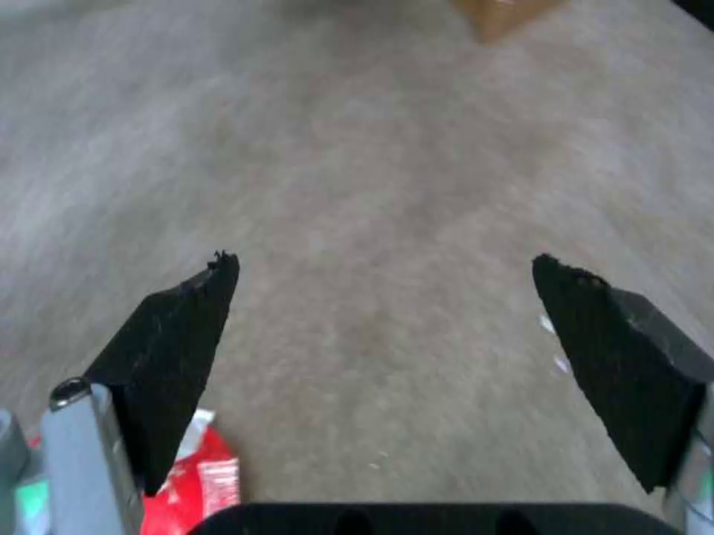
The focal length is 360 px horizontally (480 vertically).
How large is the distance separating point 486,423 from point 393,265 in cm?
13.0

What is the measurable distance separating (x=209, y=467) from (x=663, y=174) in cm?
50.7

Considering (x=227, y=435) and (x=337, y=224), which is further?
(x=337, y=224)

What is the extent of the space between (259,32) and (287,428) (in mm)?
380

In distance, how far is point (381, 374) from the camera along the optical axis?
0.30 metres

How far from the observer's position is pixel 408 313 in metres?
0.33

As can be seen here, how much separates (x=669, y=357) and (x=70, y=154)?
0.49 metres

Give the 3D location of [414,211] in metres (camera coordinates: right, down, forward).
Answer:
(0.059, -0.044, 0.370)

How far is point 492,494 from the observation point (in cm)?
27.2

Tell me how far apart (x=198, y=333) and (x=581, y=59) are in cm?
55.6

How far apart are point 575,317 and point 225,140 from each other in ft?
1.24

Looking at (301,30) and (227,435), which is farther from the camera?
(301,30)

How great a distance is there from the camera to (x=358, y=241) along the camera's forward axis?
13.91 inches

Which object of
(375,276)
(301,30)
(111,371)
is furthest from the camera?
(301,30)

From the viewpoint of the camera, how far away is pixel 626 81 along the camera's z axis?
463mm

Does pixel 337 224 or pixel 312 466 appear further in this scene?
pixel 337 224

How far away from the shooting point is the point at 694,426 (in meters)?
0.07

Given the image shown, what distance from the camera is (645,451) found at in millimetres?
80

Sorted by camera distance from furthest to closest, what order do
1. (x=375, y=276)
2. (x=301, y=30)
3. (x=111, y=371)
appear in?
(x=301, y=30) > (x=375, y=276) > (x=111, y=371)

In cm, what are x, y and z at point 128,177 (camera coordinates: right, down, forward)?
(-23.5, -7.0, 37.0)

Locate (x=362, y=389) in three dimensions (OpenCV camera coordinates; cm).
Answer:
(0.5, 7.5, 29.8)

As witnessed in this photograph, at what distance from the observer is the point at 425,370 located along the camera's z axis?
30.7 cm

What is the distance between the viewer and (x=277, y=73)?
44.0 centimetres
